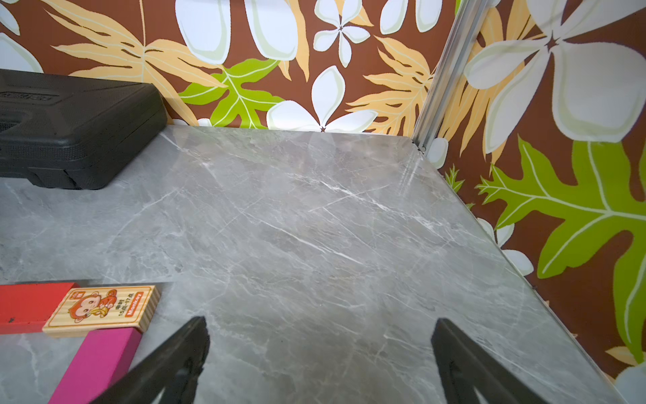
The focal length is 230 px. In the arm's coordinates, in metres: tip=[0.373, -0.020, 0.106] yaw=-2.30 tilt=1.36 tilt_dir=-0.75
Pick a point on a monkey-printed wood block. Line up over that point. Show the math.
Monkey-printed wood block: at (91, 309)
Spot straight below the gripper: (309, 398)
Offset right in the picture ~ -0.164 m
Offset up in the picture ~ 0.040 m
Picture right, in the arm's axes = (cos(yaw), sin(yaw)) = (cos(-2.30), sin(-2.30)) = (-0.666, -0.746)
Picture up, in the arm's axes = (-sin(yaw), cos(yaw)) = (0.746, -0.666)
Move = offset right * picture right + offset up * picture up = -0.164 * (-0.666, -0.746) + 0.040 * (0.746, -0.666) = (0.139, 0.096) m
New position = tip + move = (0.373, -0.020) + (0.139, 0.096) = (0.512, 0.076) m
Length of the move = sqrt(0.139**2 + 0.096**2) = 0.169 m
Lined up before the move (within 0.02 m)? 0.169 >= 0.02, so no
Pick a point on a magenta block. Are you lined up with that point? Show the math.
Magenta block: at (99, 365)
Spot straight below the gripper: (309, 398)
Offset right in the picture ~ -0.136 m
Offset up in the picture ~ 0.008 m
Picture right, in the arm's axes = (cos(yaw), sin(yaw)) = (cos(-2.30), sin(-2.30)) = (-0.666, -0.746)
Picture up, in the arm's axes = (-sin(yaw), cos(yaw)) = (0.746, -0.666)
Move = offset right * picture right + offset up * picture up = -0.136 * (-0.666, -0.746) + 0.008 * (0.746, -0.666) = (0.097, 0.096) m
New position = tip + move = (0.373, -0.020) + (0.097, 0.096) = (0.470, 0.076) m
Length of the move = sqrt(0.097**2 + 0.096**2) = 0.136 m
Lined up (within 0.02 m)? 0.136 >= 0.02, so no
